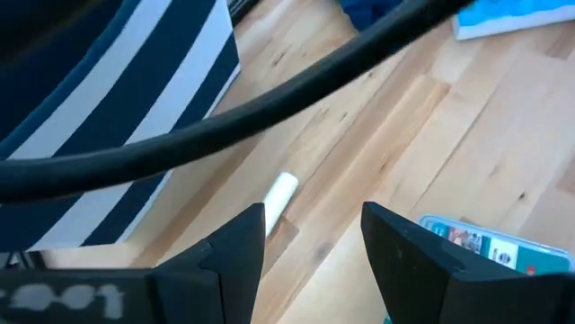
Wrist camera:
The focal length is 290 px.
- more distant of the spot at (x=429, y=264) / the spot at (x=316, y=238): spot at (x=316, y=238)
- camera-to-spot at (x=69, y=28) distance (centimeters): 20.2
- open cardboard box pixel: Not found.
